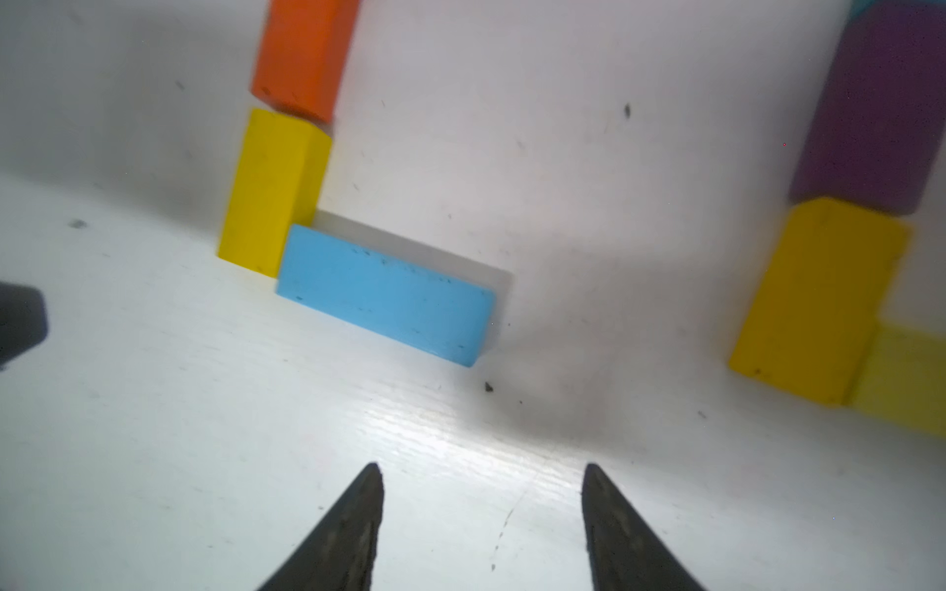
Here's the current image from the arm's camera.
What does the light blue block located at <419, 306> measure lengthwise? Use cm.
8.7 cm
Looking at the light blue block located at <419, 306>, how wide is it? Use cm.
2.8 cm
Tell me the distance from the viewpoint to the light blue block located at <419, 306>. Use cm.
12.8 cm
